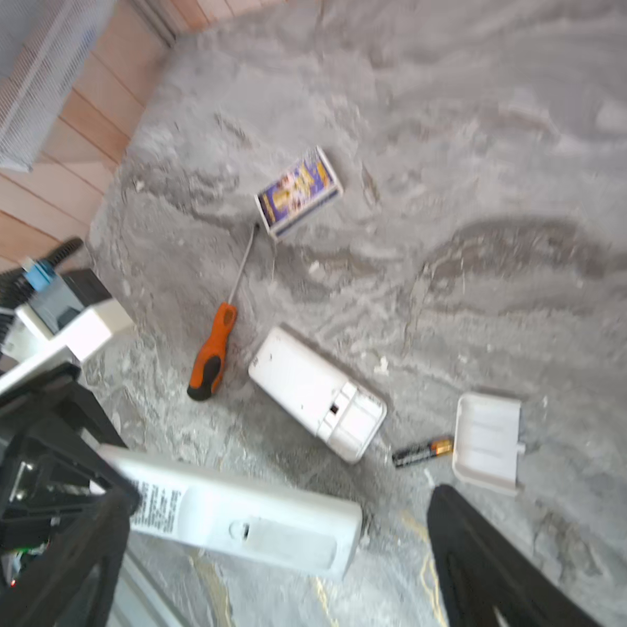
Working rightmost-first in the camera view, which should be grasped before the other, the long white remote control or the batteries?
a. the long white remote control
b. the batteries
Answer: b.
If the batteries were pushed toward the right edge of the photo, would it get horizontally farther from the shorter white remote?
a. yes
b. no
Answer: a.
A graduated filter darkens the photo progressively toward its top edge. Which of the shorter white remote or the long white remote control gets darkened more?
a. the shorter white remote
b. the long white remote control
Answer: a.
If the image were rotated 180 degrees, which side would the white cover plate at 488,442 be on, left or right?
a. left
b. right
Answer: a.
